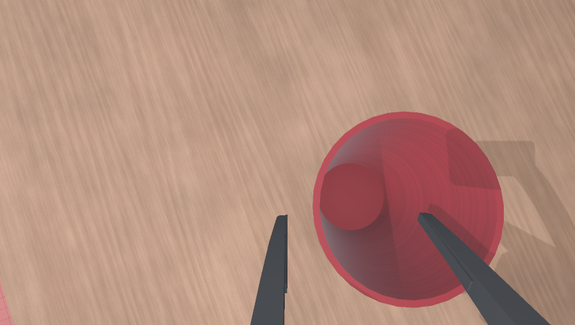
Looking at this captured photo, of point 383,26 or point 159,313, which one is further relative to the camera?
point 383,26

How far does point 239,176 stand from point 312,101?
0.279 ft

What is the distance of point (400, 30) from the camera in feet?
0.691

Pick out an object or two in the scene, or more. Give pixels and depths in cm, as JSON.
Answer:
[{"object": "cup", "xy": [390, 201], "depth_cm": 18.3}]

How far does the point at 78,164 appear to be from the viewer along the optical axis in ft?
0.631

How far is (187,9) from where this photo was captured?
0.677 feet

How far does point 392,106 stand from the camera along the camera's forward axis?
0.670 feet

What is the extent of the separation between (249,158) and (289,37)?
10.7 centimetres

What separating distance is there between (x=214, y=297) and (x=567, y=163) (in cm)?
30.6

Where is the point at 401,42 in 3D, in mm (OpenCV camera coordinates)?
(97, -103, 210)

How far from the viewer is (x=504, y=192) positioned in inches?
7.90

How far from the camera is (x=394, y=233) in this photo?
0.530ft

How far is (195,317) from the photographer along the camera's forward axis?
0.608 ft

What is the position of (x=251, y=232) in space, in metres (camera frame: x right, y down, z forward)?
(-0.028, 0.055, 0.192)

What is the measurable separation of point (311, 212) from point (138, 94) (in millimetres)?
169

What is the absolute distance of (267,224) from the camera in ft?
0.633
